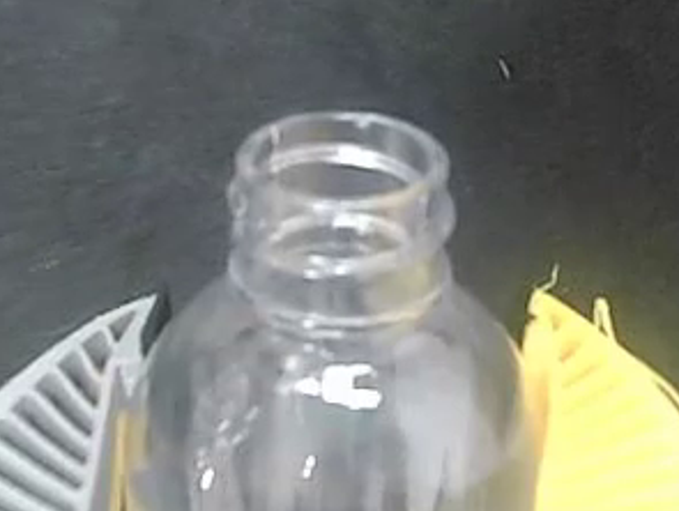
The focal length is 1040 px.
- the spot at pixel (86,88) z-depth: 164mm
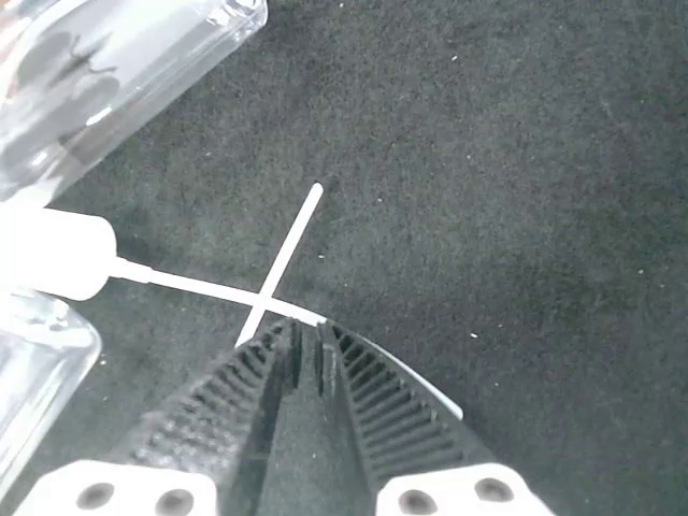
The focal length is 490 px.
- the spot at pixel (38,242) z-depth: 144mm
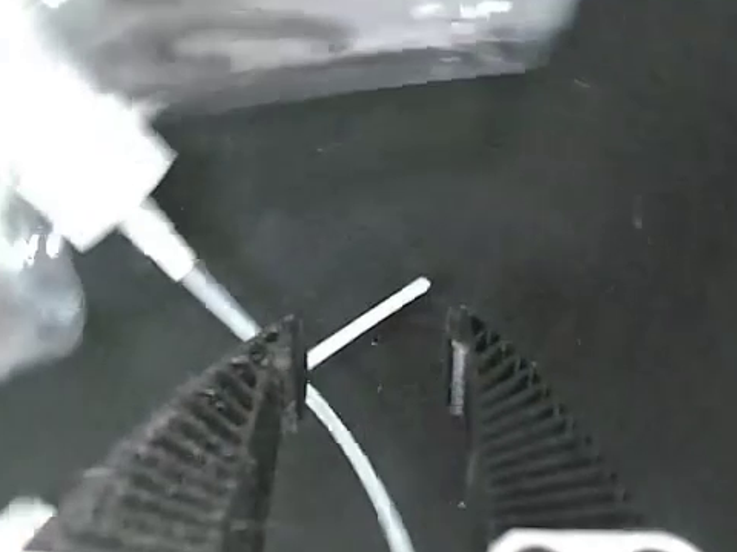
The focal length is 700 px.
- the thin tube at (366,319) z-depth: 169mm
